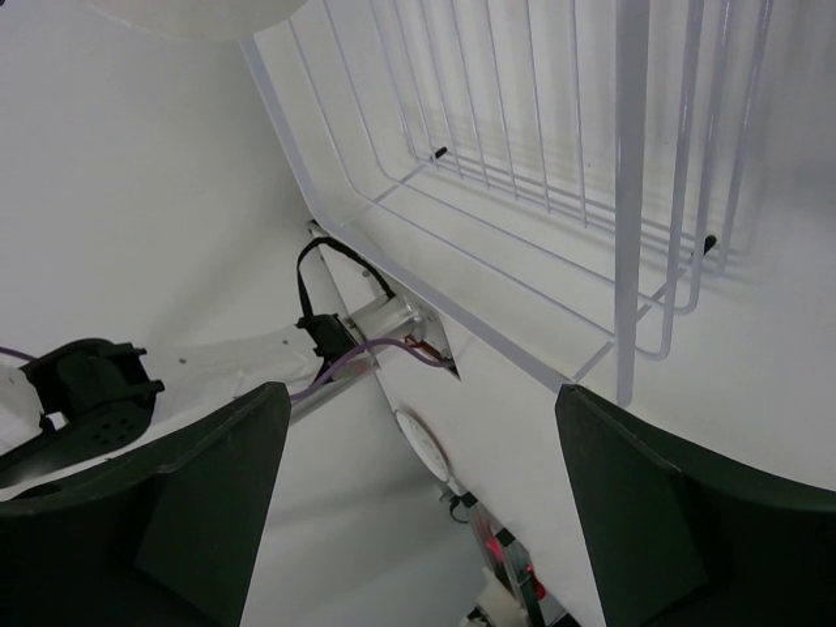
<question>How far does the hand need to go straight ahead to be even with the rack at (451, 110)? Tell me briefly.</question>
<answer>29.6cm in the pointing direction.</answer>
<question>I need to line up with the rack at (451, 110). How far sideways? Tell me briefly.</question>
<answer>Estimate: 2.4cm to the right.</answer>
